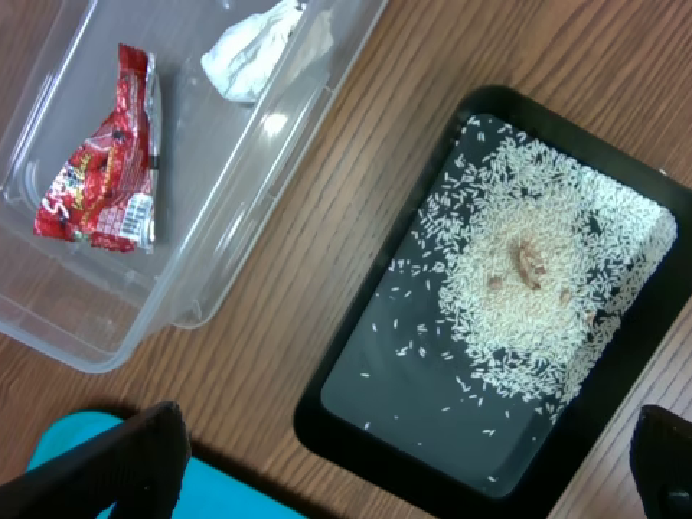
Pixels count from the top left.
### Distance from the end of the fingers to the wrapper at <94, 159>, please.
The separation between the fingertips and the wrapper at <94, 159> measures 11.8 inches.

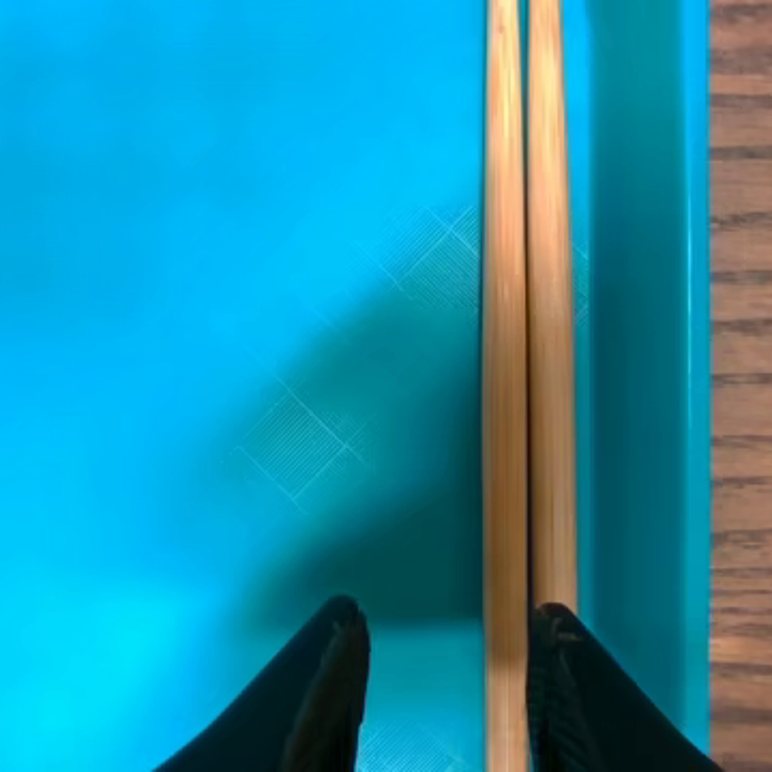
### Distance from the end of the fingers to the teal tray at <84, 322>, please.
The separation between the fingertips and the teal tray at <84, 322> measures 3.0 inches.

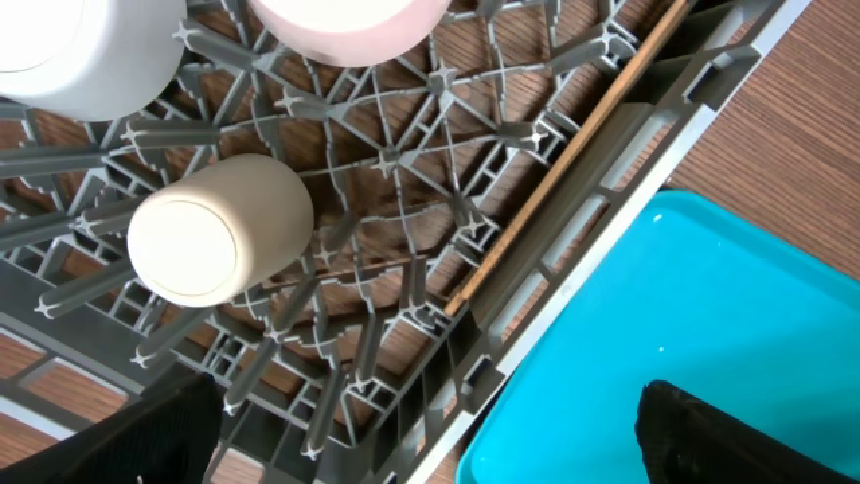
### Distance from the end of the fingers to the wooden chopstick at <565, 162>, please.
The separation between the fingertips and the wooden chopstick at <565, 162> measures 8.5 inches.

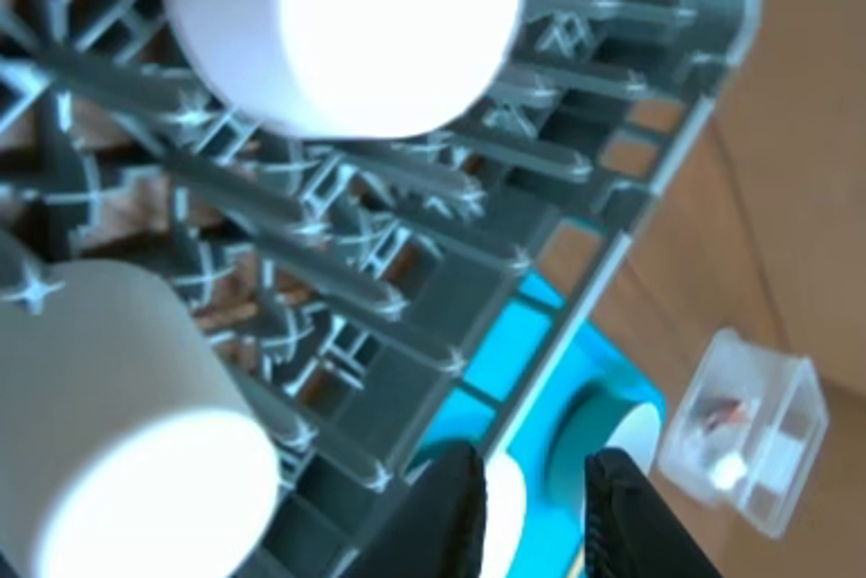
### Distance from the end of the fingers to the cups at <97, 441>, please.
The separation between the fingertips and the cups at <97, 441> measures 5.0 inches.

